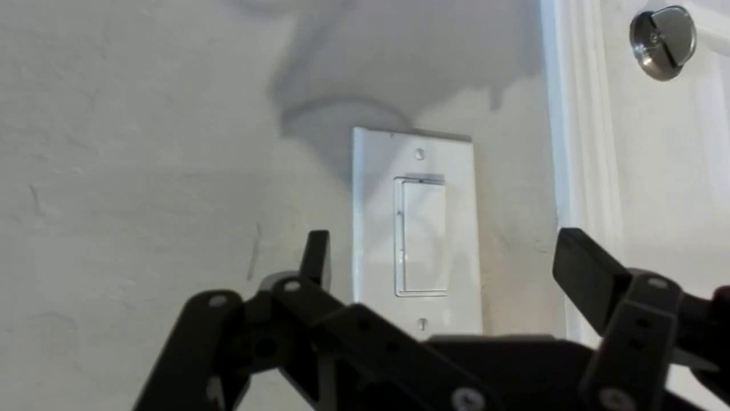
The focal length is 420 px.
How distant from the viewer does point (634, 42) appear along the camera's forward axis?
0.350 metres

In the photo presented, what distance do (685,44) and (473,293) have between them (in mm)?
304

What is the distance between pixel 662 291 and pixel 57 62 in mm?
251

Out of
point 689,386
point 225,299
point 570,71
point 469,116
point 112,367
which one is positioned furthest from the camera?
point 689,386

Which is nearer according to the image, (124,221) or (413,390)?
(413,390)

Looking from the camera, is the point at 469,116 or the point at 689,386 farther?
the point at 689,386

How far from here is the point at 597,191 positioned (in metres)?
0.284

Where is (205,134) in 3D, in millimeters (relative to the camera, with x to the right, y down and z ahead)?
(-82, -36, 210)

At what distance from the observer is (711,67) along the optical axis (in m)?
0.389

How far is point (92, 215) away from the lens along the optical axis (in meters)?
0.188

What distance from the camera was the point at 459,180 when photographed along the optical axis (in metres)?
0.250

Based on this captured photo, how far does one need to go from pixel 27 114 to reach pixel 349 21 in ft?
0.548

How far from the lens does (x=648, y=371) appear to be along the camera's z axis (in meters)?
0.077

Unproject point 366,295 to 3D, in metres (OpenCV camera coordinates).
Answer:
(0.000, 0.047, 0.220)

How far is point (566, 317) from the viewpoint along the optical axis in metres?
0.270

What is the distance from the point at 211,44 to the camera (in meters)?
0.217

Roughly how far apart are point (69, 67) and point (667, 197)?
40.2cm
